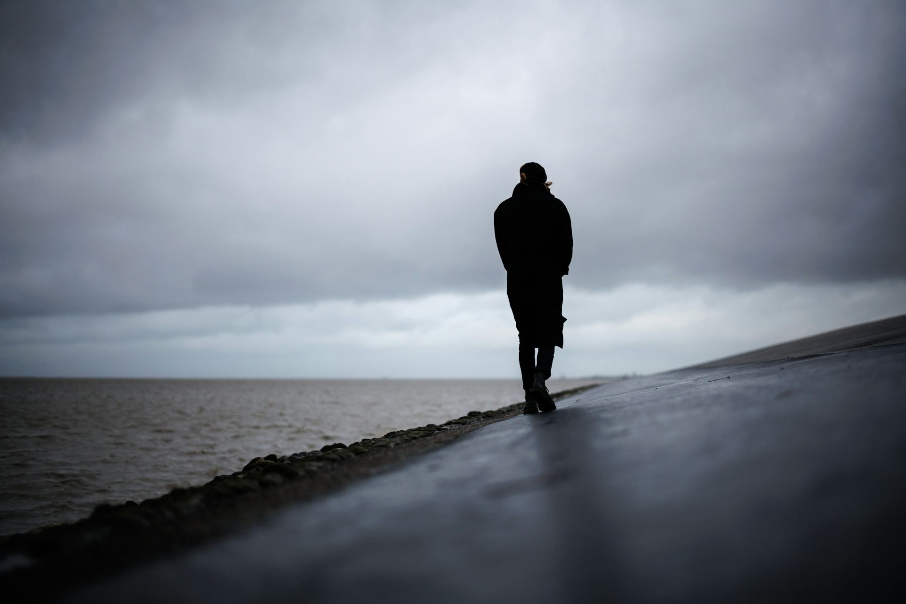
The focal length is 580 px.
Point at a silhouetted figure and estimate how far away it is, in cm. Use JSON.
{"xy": [535, 275], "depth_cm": 408.9}
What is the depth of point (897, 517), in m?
1.583
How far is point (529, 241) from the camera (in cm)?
409.3
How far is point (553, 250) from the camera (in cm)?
414.9
